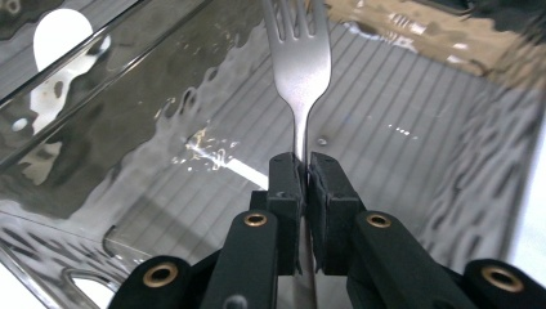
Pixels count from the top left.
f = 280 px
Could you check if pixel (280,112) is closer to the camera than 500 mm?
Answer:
Yes.
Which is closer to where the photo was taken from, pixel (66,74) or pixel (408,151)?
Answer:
Pixel (66,74) is closer.
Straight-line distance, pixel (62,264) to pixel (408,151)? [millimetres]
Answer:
roughly 189 mm
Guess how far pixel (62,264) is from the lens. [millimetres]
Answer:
Pixel (62,264) sits about 104 mm away.
